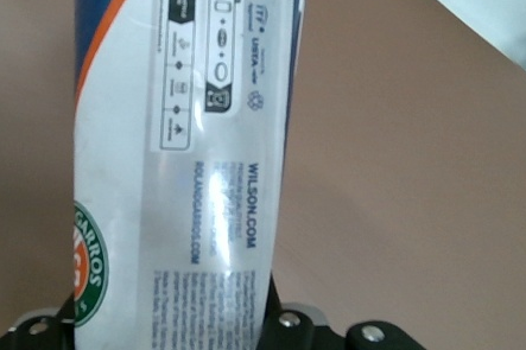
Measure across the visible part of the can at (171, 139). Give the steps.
Physical size ≈ 5.4 cm
Opposite edges: (74, 139), (285, 139)
Apparent size = 285 - 74 = 211 px
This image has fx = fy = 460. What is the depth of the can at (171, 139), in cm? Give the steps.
Distance = focal length * physical size / apparent size = 460 * 5.4 / 211 = 11.8 cm
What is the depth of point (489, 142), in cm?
31.1
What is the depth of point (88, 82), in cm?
11.3
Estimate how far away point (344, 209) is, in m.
0.291
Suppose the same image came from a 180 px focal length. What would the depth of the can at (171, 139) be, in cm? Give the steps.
Distance = focal length * physical size / apparent size = 180 * 5.4 / 211 = 4.6 cm
